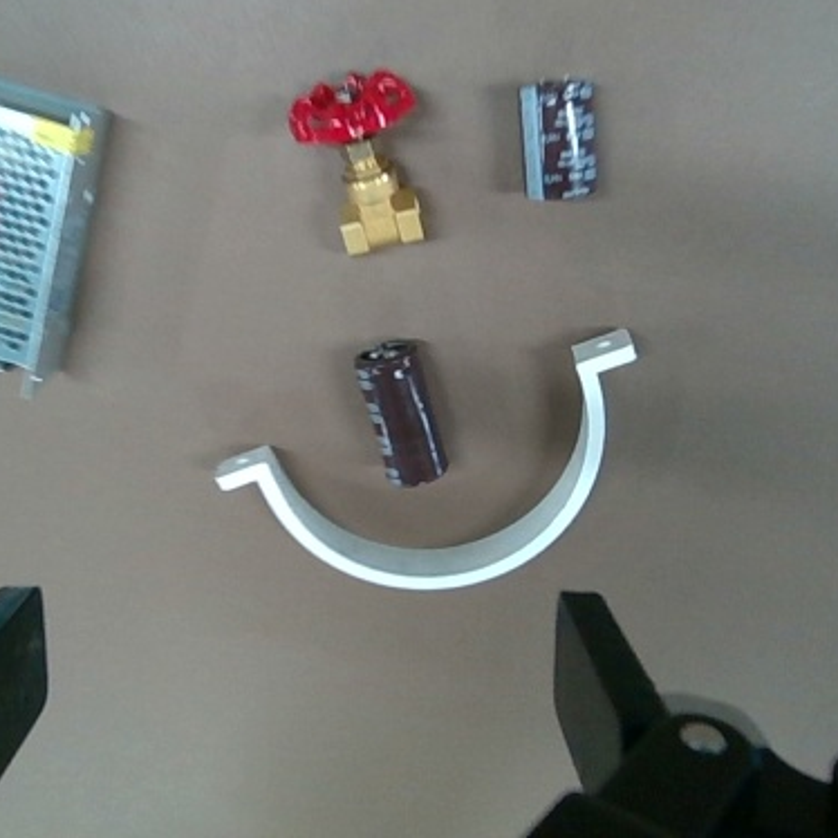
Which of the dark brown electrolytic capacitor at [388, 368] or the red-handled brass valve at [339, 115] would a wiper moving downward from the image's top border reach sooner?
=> The red-handled brass valve
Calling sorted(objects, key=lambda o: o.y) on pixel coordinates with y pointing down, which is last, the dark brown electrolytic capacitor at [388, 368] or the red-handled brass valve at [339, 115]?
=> The dark brown electrolytic capacitor
